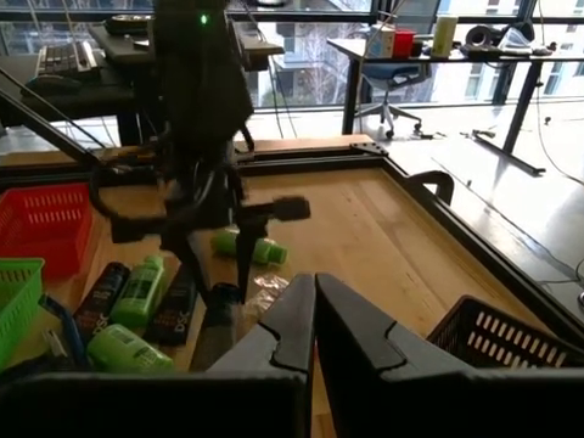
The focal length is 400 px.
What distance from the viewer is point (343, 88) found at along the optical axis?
3.645 metres

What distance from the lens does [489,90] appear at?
3.840m

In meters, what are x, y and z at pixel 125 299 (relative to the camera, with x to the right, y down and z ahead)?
(-0.172, 0.084, 0.404)

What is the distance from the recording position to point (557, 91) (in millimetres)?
4033

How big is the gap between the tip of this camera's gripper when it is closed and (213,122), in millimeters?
207

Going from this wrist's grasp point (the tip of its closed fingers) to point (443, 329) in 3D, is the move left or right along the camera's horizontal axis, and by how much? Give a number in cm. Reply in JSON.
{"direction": "right", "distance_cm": 12.6}

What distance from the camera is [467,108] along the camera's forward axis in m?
3.850

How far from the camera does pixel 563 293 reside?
1.769 metres

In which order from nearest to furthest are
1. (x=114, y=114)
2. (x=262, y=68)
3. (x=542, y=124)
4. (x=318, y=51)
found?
(x=114, y=114), (x=262, y=68), (x=318, y=51), (x=542, y=124)

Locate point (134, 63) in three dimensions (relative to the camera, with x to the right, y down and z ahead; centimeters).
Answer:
(-38.5, -38.0, 95.0)

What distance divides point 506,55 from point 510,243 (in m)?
1.191

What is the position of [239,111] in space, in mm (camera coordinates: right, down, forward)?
(-39, -79, 290)

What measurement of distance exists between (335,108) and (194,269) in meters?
3.601

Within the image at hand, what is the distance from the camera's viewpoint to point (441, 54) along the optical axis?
7.675 ft

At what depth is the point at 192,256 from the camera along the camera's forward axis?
366 millimetres

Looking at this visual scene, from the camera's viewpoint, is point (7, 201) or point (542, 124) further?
point (542, 124)

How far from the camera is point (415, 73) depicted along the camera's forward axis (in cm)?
329.1

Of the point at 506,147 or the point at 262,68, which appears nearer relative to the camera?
the point at 262,68

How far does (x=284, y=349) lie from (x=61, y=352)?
0.371 meters

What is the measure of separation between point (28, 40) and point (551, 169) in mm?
4106

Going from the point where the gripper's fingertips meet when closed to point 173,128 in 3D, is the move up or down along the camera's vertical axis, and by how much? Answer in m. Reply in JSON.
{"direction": "up", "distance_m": 0.085}

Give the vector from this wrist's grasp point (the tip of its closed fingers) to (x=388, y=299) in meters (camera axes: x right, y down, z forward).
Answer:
(0.103, 0.075, 0.348)

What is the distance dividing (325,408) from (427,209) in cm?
39.8

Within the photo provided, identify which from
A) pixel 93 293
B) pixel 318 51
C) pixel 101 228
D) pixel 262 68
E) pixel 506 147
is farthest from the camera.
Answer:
pixel 318 51

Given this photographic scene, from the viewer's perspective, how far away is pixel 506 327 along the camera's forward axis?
368 mm

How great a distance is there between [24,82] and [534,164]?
126.60 inches

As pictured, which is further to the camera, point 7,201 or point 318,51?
point 318,51
